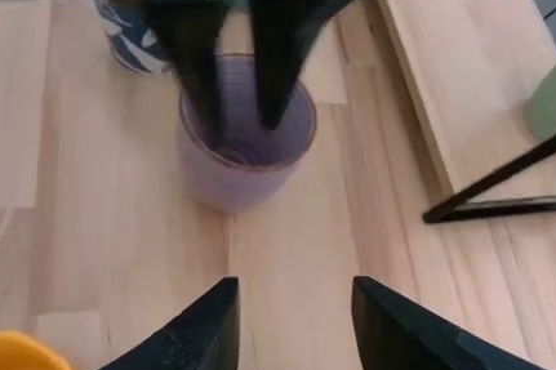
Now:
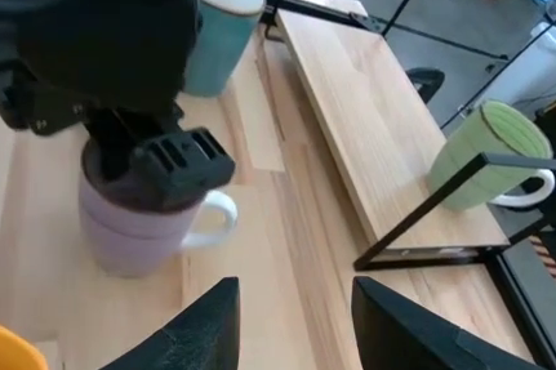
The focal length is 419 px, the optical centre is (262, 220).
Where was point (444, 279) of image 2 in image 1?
[531, 227]
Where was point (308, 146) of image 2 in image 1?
[378, 68]
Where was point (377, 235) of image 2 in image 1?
[453, 186]
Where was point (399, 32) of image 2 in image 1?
out of view
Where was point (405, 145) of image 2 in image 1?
[501, 62]
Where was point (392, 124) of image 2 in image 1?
[487, 34]
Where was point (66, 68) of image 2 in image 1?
moved
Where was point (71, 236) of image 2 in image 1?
[109, 196]
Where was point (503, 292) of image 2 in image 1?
out of view
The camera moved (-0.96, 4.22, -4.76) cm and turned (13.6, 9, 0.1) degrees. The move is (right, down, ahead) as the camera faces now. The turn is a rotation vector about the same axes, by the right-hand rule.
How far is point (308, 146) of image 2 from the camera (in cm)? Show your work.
In image 1: (378, 68)
Lens distortion: small
Without the rotation = (378, 68) rotated by (-13.6, -9, -0.1) degrees = (305, 176)
Parallax in y = 176 − 146 = 30 px
Pixels from centre = 176 − 220 = -44 px
Depth = (focal length × move down − pixels from centre × move ahead) ÷ parallax = (419 × 4.22 − (-44) × (-4.76)) ÷ 30 = (1768.18 − 209.44) ÷ 30 = 1558.74 ÷ 30 = 52.0 cm
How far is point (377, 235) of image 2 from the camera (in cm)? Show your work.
In image 1: (453, 186)
Lens distortion: small
Without the rotation = (453, 186) rotated by (-13.6, -9, -0.1) degrees = (379, 285)
Parallax in y = 285 − 235 = 50 px
Pixels from centre = 285 − 220 = 65 px
Depth = (focal length × move down − pixels from centre × move ahead) ÷ parallax = (419 × 4.22 − 65 × (-4.76)) ÷ 50 = (1768.18 − (-309.4)) ÷ 50 = 2077.58 ÷ 50 = 41.6 cm
